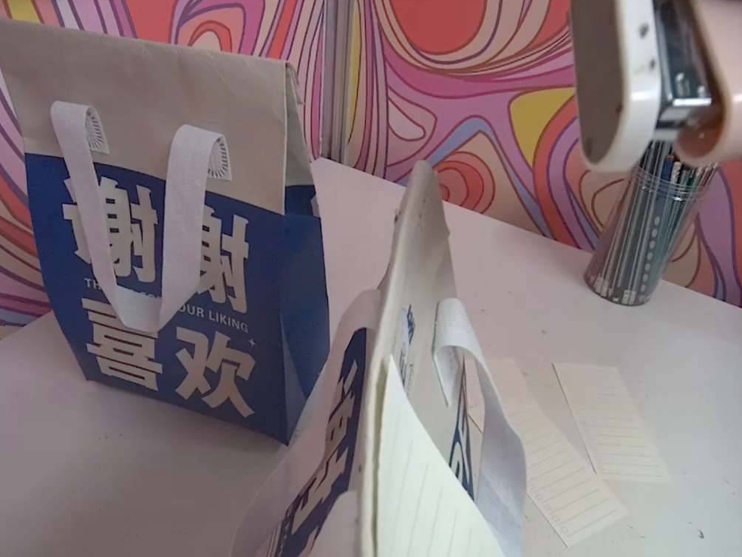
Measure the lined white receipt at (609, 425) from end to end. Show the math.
Real size ≈ 13.0 cm
Edge pixels: (579, 364), (637, 481)
Size in the image = √((637 - 579)² + (481 - 364)²) = 131 px
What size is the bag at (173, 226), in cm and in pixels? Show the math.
Real size ≈ 24.9 cm
Edge pixels: (138, 40), (209, 415)
Size in the image = √((209 - 138)² + (415 - 40)²) = 382 px
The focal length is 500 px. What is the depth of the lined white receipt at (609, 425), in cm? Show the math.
Depth = focal length · real size / size in the image = 500 · 13.0 / 131 = 49.6 cm
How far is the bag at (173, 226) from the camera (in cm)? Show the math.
Depth = focal length · real size / size in the image = 500 · 24.9 / 382 = 32.6 cm
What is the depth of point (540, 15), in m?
0.643
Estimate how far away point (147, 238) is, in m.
0.352
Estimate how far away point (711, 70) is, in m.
0.120
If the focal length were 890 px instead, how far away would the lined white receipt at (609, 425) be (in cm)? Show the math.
Depth = focal length · real size / size in the image = 890 · 13.0 / 131 = 88.3 cm
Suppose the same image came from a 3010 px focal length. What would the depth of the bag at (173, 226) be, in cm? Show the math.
Depth = focal length · real size / size in the image = 3010 · 24.9 / 382 = 196.2 cm
